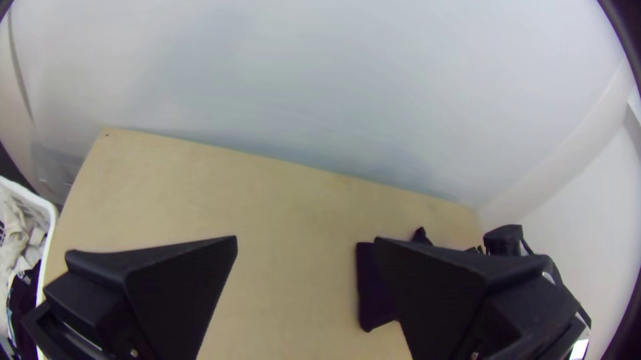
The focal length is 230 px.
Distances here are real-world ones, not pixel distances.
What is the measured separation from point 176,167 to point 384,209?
480 millimetres

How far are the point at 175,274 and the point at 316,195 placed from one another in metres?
0.439

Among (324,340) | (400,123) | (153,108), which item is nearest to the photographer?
(324,340)

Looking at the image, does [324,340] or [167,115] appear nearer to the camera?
[324,340]

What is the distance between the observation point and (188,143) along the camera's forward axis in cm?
44.3

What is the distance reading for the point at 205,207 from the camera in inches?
15.24

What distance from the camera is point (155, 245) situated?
0.317 meters

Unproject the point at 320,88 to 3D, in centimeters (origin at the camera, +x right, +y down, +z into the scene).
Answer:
(3.0, -17.3, 38.9)

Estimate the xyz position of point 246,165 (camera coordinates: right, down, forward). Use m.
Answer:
(-0.120, -0.041, 0.469)

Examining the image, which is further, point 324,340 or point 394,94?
point 394,94

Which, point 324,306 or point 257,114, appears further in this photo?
point 257,114

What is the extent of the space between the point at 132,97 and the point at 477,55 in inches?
26.94

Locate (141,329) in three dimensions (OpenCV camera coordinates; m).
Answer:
(-0.042, 0.037, 0.039)

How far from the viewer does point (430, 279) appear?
62 millimetres

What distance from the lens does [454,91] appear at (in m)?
0.378

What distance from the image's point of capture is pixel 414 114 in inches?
17.30

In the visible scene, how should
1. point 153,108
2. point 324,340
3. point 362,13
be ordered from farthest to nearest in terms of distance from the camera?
point 153,108 → point 324,340 → point 362,13

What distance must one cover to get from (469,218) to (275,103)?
75.7 centimetres

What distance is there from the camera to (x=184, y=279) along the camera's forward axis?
0.203ft

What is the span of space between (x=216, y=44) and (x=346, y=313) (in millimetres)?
512

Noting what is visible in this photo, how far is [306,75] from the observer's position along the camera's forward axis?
1.194 ft

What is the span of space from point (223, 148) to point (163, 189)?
156mm

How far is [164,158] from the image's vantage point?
1.324 ft
